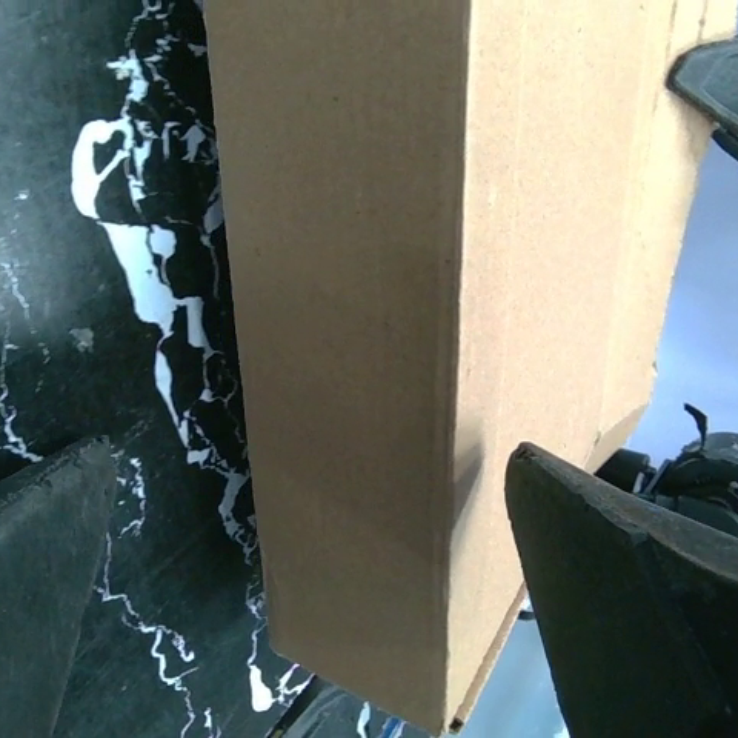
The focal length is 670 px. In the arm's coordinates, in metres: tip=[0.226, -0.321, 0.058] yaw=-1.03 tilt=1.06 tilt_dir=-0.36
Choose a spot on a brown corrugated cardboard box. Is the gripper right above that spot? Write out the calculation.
Brown corrugated cardboard box: at (463, 145)
Going straight down, the gripper lands at: (308, 454)
Offset right in the picture ≈ -0.001 m
Offset up in the picture ≈ 0.065 m
Picture right, in the arm's axes = (cos(yaw), sin(yaw)) = (cos(-1.03), sin(-1.03)) = (0.515, -0.857)
Picture up, in the arm's axes = (-sin(yaw), cos(yaw)) = (0.857, 0.515)
Move = offset right · picture right + offset up · picture up = -0.001 · (0.515, -0.857) + 0.065 · (0.857, 0.515) = (0.055, 0.034) m
New position = tip + move = (0.226, -0.321) + (0.055, 0.034) = (0.281, -0.287) m
Length of the move = √(0.055² + 0.034²) = 0.065 m
Lined up (within 0.02 m)? 0.065 ≥ 0.02, so no
